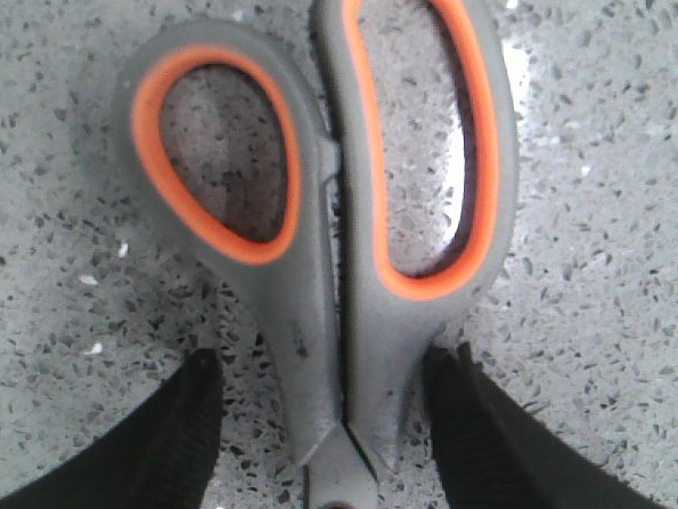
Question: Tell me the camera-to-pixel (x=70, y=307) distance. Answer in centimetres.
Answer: 12.6

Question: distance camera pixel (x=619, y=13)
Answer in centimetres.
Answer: 11.3

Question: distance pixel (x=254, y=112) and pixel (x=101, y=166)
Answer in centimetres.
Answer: 3.5

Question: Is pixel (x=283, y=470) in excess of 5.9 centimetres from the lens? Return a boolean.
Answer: true

